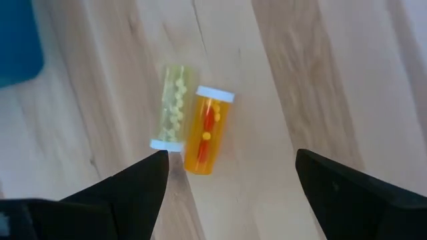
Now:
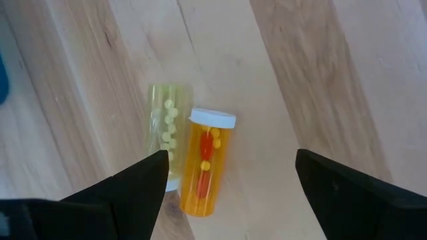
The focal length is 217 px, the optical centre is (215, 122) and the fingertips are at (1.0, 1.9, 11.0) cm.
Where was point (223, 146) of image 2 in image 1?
[222, 119]
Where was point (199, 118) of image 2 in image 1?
[204, 92]
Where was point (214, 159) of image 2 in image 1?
[214, 129]
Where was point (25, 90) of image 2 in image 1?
[58, 64]
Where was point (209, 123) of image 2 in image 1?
[212, 95]
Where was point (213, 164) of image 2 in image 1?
[213, 134]
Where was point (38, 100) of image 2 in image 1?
[68, 74]
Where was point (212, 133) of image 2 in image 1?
[213, 108]
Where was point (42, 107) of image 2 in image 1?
[71, 81]
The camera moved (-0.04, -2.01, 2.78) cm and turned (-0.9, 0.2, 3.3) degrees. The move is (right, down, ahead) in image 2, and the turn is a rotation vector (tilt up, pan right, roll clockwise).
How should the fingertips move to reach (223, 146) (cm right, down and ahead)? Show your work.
Match in image 1: (222, 119)
Lens distortion: small
Without the rotation = (222, 119) rotated by (0.9, -0.2, -3.3) degrees = (221, 115)
Disparity in y = 115 - 146 = -31 px
Pixels from centre = 115 - 122 = -7 px
Depth = (focal length * move down - pixels from centre * move ahead) / disparity = (217 * (-2.01) - (-7) * 2.78) / (-31) = (-436.17 - (-19.46)) / (-31) = -416.71 / (-31) = 13.4 cm
Right of the camera = (x - centre x) * depth / focal length = (223 - 215) * 13.4 / 217 = 0.5 cm
Down from the camera = (y - centre y) * depth / focal length = (146 - 122) * 13.4 / 217 = 1.5 cm
Offset = (right, down, depth) - fingertips = (0.5, 1.5, 13.4) - (1.0, 1.9, 11.0) = (-0.5, -0.4, 2.4) cm
Between the fingers? no
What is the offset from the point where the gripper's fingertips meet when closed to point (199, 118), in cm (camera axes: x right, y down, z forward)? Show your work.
Match in image 1: (204, 92)
Lens distortion: small
Without the rotation = (204, 92) rotated by (0.9, -0.2, -3.3) degrees = (201, 89)
Disparity in y = 89 - 118 = -29 px
Pixels from centre = 89 - 122 = -33 px
Depth = (focal length * move down - pixels from centre * move ahead) / disparity = (217 * (-2.01) - (-33) * 2.78) / (-29) = (-436.17 - (-91.74)) / (-29) = -344.43 / (-29) = 11.9 cm
Right of the camera = (x - centre x) * depth / focal length = (199 - 215) * 11.9 / 217 = -0.9 cm
Down from the camera = (y - centre y) * depth / focal length = (118 - 122) * 11.9 / 217 = -0.2 cm
Offset = (right, down, depth) - fingertips = (-0.9, -0.2, 11.9) - (1.0, 1.9, 11.0) = (-1.9, -2.1, 0.9) cm
Between the fingers? no
